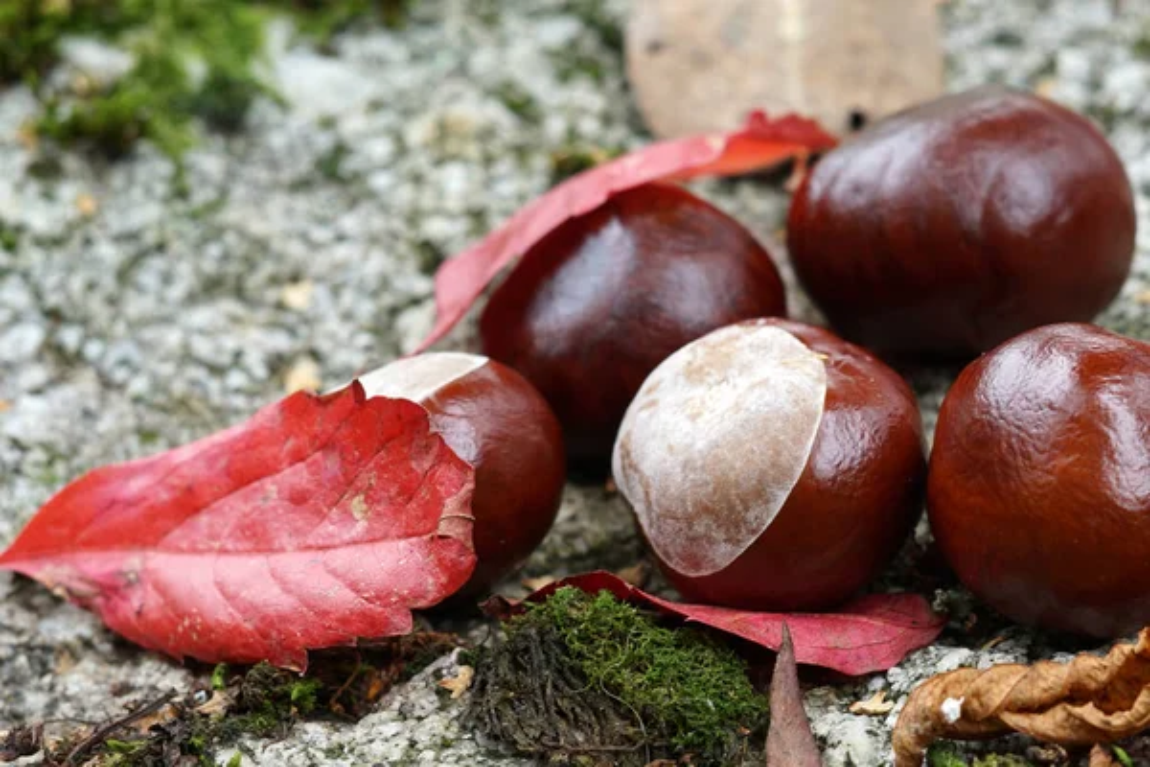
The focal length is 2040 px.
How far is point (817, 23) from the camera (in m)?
0.269
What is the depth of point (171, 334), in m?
0.248
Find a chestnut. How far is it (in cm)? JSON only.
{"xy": [965, 225], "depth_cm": 21.1}
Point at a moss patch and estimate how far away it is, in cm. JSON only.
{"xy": [614, 685], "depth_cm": 18.2}
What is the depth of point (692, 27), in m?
0.276
